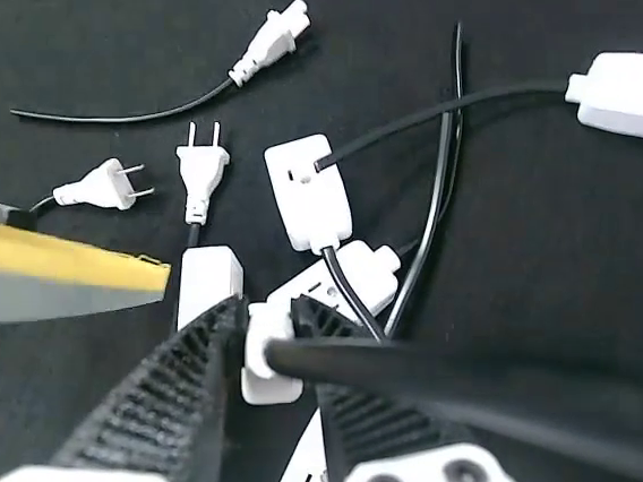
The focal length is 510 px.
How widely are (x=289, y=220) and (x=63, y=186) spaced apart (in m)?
0.125

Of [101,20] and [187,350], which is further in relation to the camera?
[101,20]

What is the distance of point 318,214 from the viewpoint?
217mm

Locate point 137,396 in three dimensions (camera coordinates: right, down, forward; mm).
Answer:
(-34, 29, 94)

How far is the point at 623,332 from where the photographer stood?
0.683 feet

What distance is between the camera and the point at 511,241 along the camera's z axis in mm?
226

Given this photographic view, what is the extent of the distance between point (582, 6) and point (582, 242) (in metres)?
0.127

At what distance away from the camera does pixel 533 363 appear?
0.208m

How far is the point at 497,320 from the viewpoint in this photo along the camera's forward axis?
21.5 cm

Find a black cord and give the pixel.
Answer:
[194,235]

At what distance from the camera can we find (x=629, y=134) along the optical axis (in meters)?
0.235

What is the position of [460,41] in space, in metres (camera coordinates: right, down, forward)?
(0.069, -0.100, 0.261)

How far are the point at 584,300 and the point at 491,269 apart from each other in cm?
3.7

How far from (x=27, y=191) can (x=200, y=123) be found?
0.098 meters

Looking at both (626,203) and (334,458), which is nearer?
(334,458)

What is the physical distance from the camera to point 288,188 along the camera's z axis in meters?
0.224

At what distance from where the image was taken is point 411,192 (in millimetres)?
240

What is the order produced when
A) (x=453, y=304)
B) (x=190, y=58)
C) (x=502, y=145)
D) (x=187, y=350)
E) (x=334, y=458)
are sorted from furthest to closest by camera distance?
(x=190, y=58), (x=502, y=145), (x=453, y=304), (x=187, y=350), (x=334, y=458)
